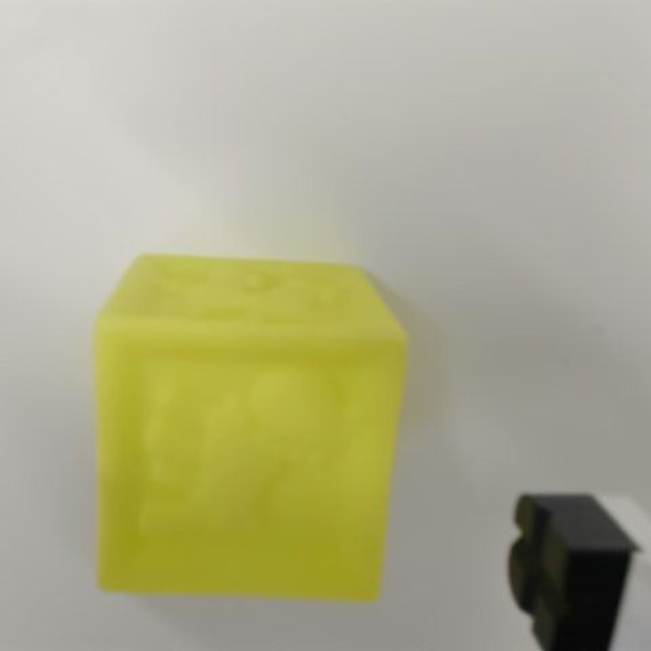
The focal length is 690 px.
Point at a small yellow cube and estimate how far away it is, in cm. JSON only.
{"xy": [252, 373], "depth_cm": 12.1}
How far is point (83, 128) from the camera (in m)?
0.154
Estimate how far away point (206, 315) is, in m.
0.123
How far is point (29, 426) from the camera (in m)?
0.175
